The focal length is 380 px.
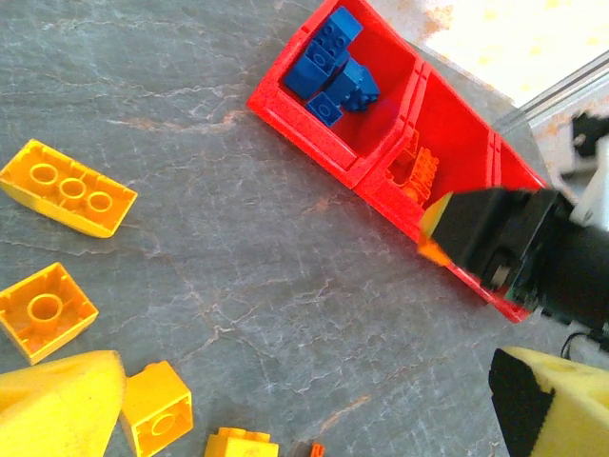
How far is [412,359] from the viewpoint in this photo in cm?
33.7

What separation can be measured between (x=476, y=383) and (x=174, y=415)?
11.91 inches

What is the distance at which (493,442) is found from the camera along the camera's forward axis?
353 millimetres

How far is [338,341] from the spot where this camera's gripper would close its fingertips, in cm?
21.7

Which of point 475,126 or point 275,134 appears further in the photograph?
point 475,126

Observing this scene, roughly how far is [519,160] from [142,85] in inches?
16.52

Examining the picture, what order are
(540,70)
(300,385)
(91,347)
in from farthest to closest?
(540,70) > (300,385) > (91,347)

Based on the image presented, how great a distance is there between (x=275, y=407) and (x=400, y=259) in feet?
0.643

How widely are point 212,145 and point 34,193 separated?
0.446 feet

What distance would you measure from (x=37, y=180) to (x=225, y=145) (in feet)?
0.469

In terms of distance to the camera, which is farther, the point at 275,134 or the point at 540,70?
the point at 540,70

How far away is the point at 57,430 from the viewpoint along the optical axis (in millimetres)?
77

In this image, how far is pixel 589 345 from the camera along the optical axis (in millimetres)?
534

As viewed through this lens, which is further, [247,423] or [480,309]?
[480,309]

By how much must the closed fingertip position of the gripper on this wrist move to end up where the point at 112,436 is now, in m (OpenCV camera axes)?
(-0.102, 0.077, 0.106)

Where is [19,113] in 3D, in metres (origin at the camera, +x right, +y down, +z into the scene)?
(-0.178, -0.073, 0.235)

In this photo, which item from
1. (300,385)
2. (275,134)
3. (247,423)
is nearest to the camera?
(247,423)

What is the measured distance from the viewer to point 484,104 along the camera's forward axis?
0.679 metres

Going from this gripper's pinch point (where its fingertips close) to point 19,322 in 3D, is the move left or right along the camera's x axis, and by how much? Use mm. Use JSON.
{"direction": "left", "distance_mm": 127}

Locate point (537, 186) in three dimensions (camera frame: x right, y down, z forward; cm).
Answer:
(29.5, -5.4, 46.1)

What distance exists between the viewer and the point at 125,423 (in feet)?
0.625

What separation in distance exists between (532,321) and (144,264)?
470mm

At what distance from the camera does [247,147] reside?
1.075 feet

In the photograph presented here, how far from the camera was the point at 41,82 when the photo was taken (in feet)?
0.823

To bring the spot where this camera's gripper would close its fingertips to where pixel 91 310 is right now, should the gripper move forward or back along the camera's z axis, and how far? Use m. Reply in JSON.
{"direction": "forward", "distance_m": 0.087}

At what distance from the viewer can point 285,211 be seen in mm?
323

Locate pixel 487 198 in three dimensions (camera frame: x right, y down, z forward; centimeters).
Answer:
(12.0, -2.0, 23.7)
